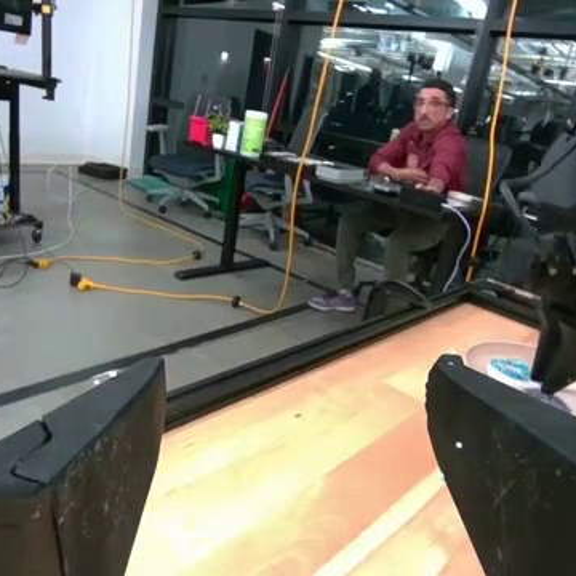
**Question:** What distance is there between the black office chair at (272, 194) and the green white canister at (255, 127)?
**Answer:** 44.1 inches

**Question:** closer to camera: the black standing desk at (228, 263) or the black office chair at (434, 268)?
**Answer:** The black office chair

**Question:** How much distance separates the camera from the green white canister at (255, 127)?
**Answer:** 94.3 inches

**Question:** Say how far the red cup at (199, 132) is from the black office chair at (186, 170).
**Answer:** 38.9 inches

